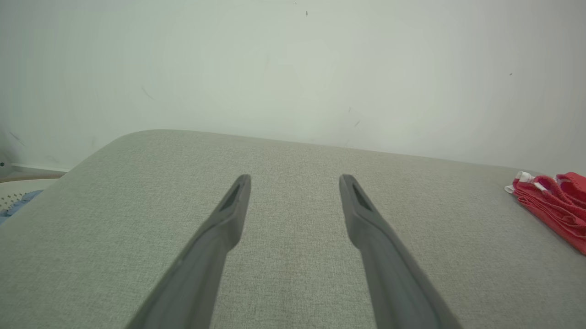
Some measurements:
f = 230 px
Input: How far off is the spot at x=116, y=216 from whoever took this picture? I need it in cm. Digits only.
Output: 25
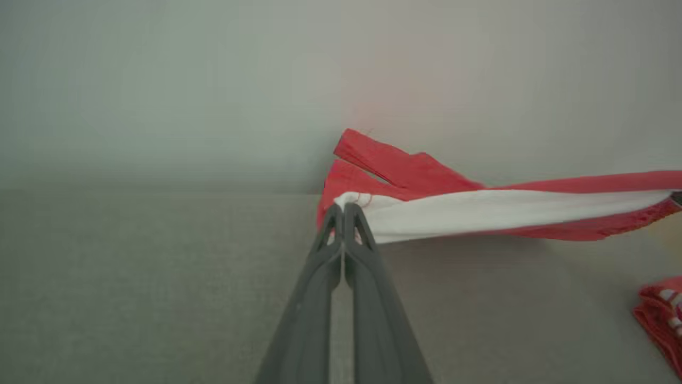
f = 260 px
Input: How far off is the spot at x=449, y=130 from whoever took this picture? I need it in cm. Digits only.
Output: 37
